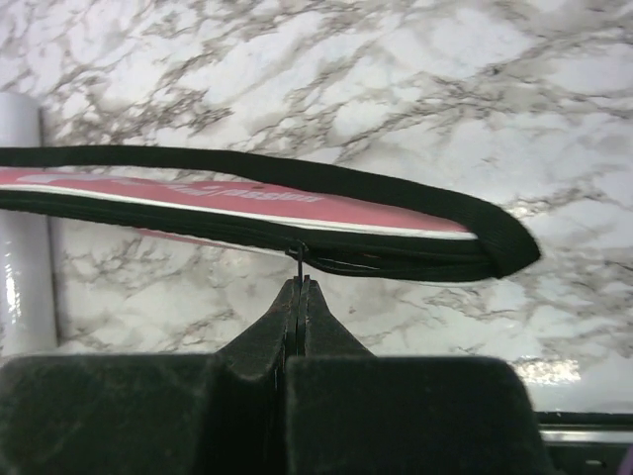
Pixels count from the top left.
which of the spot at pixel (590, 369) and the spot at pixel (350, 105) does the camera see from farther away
spot at pixel (350, 105)
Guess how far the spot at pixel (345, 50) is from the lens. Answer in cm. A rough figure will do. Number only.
47
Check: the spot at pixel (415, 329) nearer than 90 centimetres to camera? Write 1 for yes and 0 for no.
1
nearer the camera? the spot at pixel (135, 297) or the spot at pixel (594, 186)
spot at pixel (594, 186)
